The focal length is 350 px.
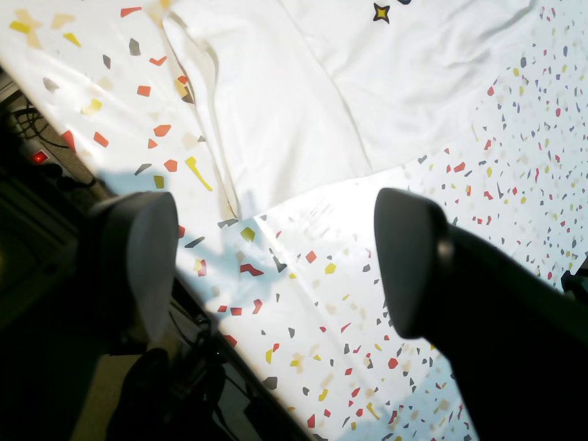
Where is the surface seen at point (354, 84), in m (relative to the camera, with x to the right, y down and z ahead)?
(0.054, -0.123, 0.326)

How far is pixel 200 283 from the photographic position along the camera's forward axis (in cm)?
26.2

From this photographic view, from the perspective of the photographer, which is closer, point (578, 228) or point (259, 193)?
point (259, 193)

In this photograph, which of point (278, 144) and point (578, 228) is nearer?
point (278, 144)

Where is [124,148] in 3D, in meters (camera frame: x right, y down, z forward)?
(-0.112, -0.048, 0.227)

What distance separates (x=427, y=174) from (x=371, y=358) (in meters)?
0.203

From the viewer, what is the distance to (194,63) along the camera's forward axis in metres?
0.244

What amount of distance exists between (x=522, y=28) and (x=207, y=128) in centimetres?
43.7

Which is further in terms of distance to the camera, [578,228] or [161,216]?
[578,228]

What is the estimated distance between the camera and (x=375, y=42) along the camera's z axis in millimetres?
334

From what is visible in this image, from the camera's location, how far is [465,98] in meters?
0.409

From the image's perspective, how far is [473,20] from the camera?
404 mm

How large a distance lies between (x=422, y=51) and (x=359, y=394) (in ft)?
1.153

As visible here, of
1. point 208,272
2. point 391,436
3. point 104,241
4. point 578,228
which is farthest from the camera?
point 578,228

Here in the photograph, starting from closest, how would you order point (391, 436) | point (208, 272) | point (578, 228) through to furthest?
1. point (208, 272)
2. point (391, 436)
3. point (578, 228)

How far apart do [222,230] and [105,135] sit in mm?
103

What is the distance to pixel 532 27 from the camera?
0.468 m

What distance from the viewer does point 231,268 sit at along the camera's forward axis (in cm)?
27.4

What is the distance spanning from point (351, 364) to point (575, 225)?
0.469 metres

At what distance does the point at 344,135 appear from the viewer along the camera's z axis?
0.324 meters

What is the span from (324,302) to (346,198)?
9.8 cm

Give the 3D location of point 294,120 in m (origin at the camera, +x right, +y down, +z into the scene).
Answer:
(0.000, -0.083, 0.295)

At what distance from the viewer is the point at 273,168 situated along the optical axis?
0.288 m
